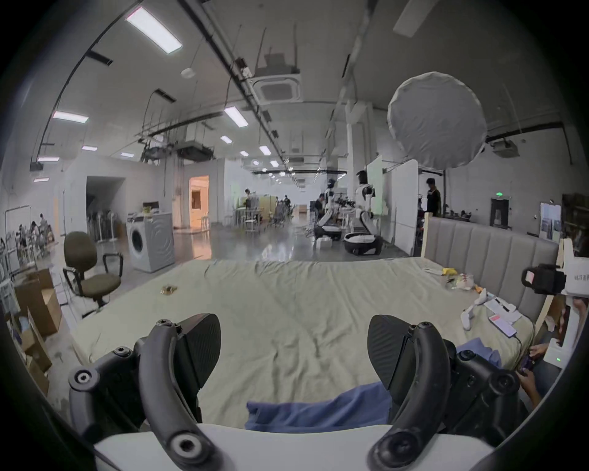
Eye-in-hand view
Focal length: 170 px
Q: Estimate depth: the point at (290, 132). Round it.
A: Looks like 25 feet.
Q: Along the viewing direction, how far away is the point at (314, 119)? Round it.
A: About 22 feet.
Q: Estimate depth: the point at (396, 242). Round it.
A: Depth: 11 feet.
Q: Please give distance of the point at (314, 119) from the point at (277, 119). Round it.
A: roughly 6 feet
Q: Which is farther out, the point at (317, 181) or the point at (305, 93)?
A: The point at (317, 181), by depth.
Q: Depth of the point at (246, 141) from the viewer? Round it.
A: Somewhere near 23 feet.
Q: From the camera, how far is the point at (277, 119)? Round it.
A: Looks like 23 feet.
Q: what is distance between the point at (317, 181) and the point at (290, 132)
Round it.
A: It comes to 10 feet.
